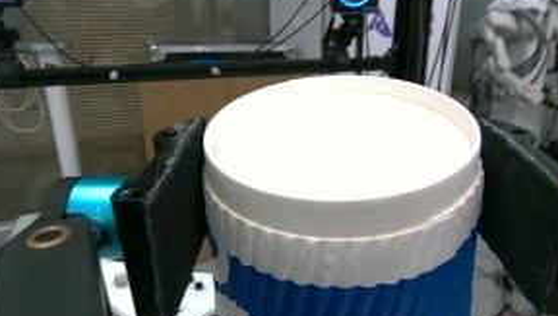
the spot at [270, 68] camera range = 1.18m.
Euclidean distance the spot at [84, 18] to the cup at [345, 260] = 2.18m.
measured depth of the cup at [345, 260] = 0.08m.
